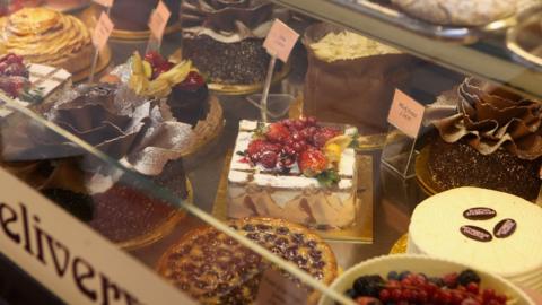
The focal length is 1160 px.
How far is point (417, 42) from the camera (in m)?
1.04
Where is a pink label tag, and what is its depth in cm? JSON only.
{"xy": [405, 114], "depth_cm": 148.7}
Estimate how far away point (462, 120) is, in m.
1.46
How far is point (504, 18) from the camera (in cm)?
105.6
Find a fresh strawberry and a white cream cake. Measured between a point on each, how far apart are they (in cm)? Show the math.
Fresh strawberry: at (260, 149), depth ~ 147.8 cm
White cream cake: at (290, 190), depth ~ 143.7 cm
Offset in the image plane ~ 6.3 cm
Depth offset = 147.8 - 143.7 = 4.1 cm
Total distance = sqrt(offset in the image plane**2 + depth offset**2) = sqrt(6.3**2 + 4.1**2) = 7.5 cm
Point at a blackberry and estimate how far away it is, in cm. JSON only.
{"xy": [368, 285], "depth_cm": 111.2}
